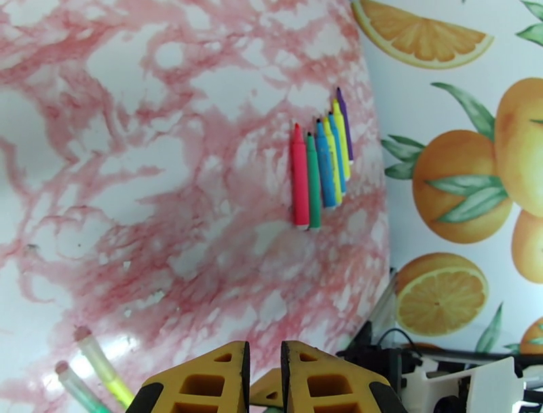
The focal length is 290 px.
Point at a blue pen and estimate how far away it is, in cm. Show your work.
Position in the image: (323, 149)
Endpoints: (319, 119), (330, 207)
Apparent size = √((330 − 319)² + (207 − 119)²) = 89 px
Real size ≈ 11.8 cm
Depth = focal length × real size / apparent size = 290 × 11.8 / 89 = 38.4 cm
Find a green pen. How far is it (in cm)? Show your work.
Position in the image: (313, 176)
Endpoints: (312, 136), (315, 229)
Apparent size = √((315 − 312)² + (229 − 136)²) = 93 px
Real size ≈ 11.5 cm
Depth = focal length × real size / apparent size = 290 × 11.5 / 93 = 35.9 cm
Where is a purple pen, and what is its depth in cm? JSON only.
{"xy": [340, 96], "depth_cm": 40.9}
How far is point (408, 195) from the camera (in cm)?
62.9
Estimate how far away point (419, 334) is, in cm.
70.3
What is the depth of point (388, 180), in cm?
65.0
